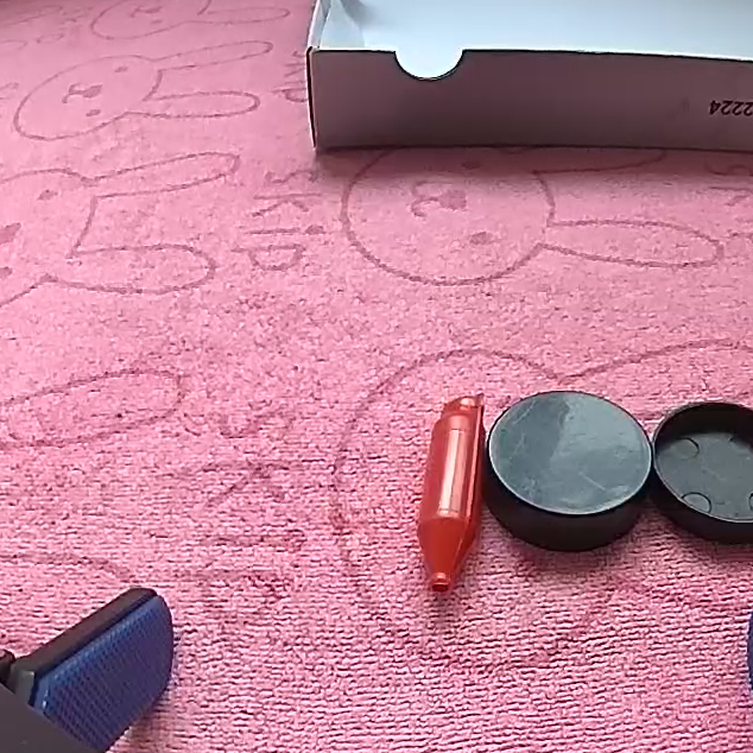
Input: The black cap at <567, 462> width? Tell me briefly.
Output: The black cap at <567, 462> has a width of 3.3 centimetres.
Input: Out of the shallow white box at <481, 23> and the red tube at <455, 462>, which is closer in? Answer in a sentence.
Output: The nearer to the camera, of the shallow white box at <481, 23> and the red tube at <455, 462>, is the red tube.
